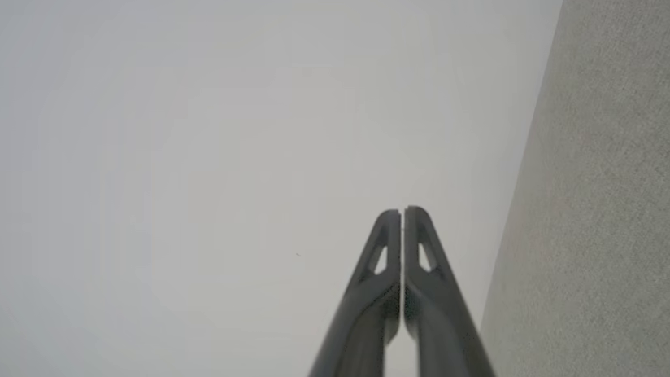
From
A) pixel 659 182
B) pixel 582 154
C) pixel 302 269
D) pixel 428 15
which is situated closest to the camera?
pixel 659 182

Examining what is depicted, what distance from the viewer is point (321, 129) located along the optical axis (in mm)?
585

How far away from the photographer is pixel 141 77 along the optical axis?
21.89 inches

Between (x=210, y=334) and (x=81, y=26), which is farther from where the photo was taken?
(x=210, y=334)

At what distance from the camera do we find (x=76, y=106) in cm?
58.1

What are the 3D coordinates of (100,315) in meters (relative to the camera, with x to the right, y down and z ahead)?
(-0.408, 0.221, 0.783)

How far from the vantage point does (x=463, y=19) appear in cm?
49.5

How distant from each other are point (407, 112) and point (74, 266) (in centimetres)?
60.0

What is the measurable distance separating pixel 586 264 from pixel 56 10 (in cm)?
63.1

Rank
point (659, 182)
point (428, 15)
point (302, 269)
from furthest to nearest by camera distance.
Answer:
1. point (302, 269)
2. point (428, 15)
3. point (659, 182)

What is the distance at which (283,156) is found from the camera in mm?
612

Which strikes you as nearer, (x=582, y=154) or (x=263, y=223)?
(x=582, y=154)

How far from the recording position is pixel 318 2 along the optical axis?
498 millimetres

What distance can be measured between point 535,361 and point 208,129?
49.2cm

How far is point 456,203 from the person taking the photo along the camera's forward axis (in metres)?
0.61

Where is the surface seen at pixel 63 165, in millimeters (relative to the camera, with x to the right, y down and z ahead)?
(-390, -35, 629)

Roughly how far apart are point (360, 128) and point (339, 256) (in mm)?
245

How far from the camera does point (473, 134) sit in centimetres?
55.9

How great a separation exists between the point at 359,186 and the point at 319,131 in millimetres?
105

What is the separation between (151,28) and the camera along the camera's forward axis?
0.52 meters

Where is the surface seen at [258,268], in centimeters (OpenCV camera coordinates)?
(-12.7, 13.6, 72.9)

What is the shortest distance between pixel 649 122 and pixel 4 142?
0.76m

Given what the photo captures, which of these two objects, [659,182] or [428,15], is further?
[428,15]
